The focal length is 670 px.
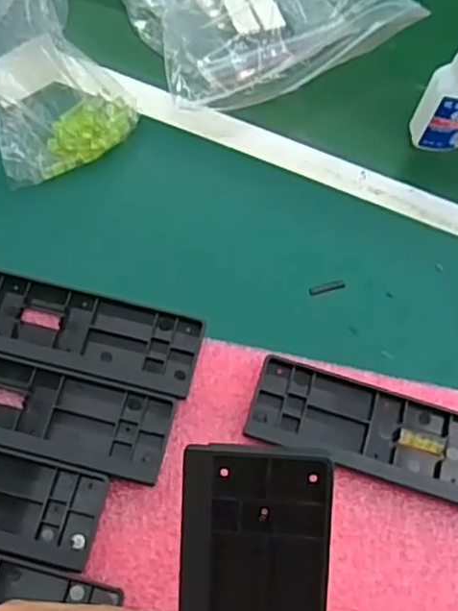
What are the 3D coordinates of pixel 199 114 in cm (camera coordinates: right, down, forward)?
(-1.9, -11.5, 41.5)

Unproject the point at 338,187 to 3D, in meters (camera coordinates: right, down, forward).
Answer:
(0.064, -0.069, 0.407)

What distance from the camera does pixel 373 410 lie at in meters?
0.320

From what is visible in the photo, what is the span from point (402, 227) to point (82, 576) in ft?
0.848

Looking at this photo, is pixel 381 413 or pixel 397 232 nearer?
pixel 381 413

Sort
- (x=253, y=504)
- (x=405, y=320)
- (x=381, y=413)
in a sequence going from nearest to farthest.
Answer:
(x=253, y=504) < (x=381, y=413) < (x=405, y=320)

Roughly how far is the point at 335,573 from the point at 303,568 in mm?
112

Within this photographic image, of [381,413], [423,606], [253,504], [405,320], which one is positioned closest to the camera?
[253,504]

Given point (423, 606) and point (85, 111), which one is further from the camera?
point (85, 111)

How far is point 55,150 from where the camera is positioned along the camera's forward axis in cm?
39.2

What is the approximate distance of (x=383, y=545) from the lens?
297mm

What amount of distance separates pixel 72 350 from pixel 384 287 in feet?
0.573

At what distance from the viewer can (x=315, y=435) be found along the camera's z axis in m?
0.310

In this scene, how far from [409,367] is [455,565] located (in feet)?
0.335

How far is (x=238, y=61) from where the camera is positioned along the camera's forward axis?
1.408 feet

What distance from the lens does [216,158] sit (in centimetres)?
40.8

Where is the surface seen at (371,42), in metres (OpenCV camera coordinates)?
(0.091, -0.168, 0.449)

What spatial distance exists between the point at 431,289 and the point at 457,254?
29mm

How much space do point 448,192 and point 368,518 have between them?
0.820 ft

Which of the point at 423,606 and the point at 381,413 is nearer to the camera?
the point at 423,606

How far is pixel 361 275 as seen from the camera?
38.0cm

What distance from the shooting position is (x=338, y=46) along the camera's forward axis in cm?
44.9

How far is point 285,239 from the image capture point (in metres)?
0.385
